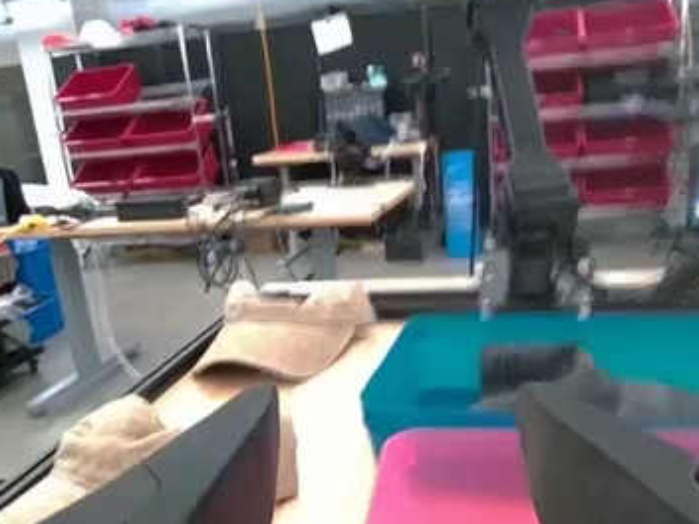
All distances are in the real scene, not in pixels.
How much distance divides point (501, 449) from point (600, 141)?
4856 millimetres

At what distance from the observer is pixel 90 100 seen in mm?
5466

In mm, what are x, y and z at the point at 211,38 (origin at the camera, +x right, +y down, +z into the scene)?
(-1146, -1842, 5444)

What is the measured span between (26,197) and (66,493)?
280.5 centimetres

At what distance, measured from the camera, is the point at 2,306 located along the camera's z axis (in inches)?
135.20

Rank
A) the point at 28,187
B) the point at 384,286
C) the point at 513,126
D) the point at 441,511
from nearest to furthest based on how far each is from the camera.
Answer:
1. the point at 441,511
2. the point at 513,126
3. the point at 384,286
4. the point at 28,187

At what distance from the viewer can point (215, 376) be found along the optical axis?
0.68 meters

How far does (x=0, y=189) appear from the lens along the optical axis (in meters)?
2.77

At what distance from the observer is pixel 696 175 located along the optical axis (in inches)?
174.99

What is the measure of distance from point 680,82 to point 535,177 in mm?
4431

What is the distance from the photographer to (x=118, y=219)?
2560 millimetres

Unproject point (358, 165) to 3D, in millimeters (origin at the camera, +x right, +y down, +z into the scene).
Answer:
(52, -570, 3906)

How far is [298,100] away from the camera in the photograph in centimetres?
541.4

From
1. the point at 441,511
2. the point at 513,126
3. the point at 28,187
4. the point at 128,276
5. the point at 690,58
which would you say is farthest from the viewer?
the point at 128,276

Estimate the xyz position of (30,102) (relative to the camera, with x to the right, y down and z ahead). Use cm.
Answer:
(-265.2, -132.2, 540.0)

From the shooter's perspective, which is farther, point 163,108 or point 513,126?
point 163,108

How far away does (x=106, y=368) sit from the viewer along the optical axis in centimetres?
334.9

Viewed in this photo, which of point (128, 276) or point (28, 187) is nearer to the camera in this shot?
point (28, 187)

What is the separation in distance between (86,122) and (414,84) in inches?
108.46

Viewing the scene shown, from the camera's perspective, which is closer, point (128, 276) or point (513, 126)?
point (513, 126)

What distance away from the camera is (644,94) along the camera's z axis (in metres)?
4.63

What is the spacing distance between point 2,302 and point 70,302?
51.7 centimetres

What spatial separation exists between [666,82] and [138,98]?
13.360 feet
